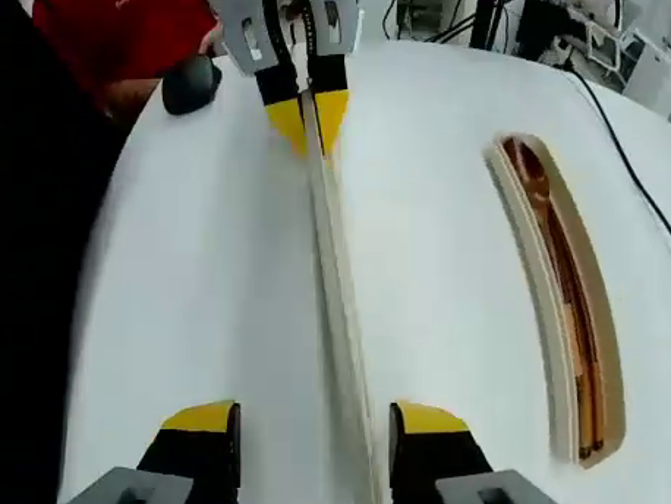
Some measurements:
The spot at [368, 79] is how far from the camera? [cm] 27.4
How far is the spot at [172, 306] from where the picture was taken? [cm] 17.1
Is the spot at [523, 289] less than 40 centimetres away from where the picture was taken? Yes
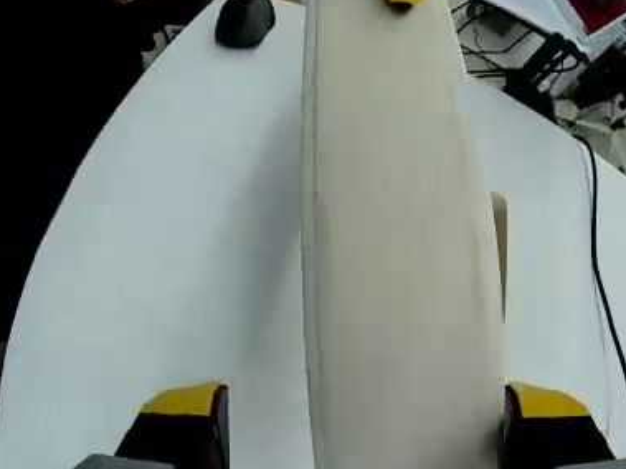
The spot at [514, 35] is how far from the camera? [cm] 175.0
How far is the spot at [359, 236] from where the picture was taken? [cm] 9.1
Is the spot at [342, 170] less than 4 centimetres away from where the picture was taken? No
